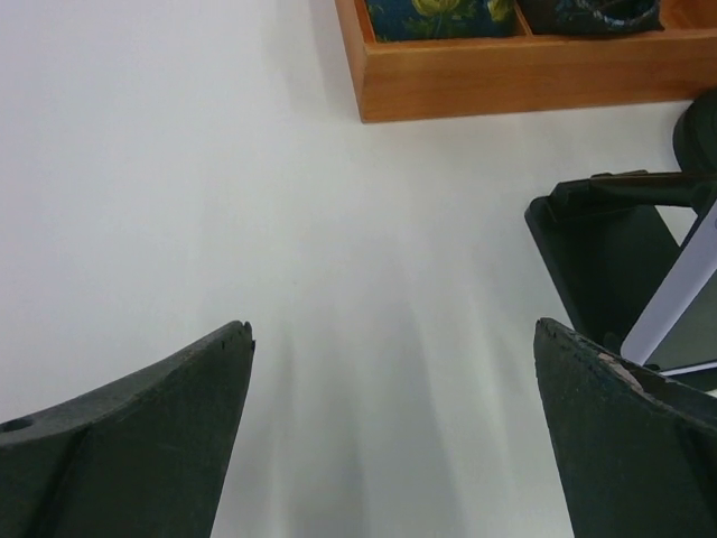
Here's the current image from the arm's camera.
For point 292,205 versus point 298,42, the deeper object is point 298,42.
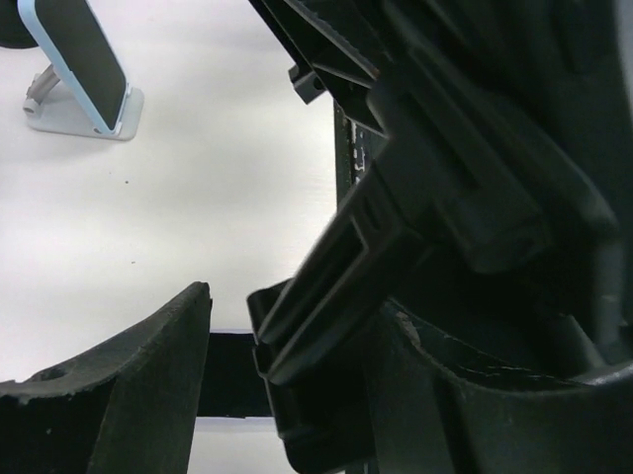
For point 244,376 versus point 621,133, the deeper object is point 244,376.
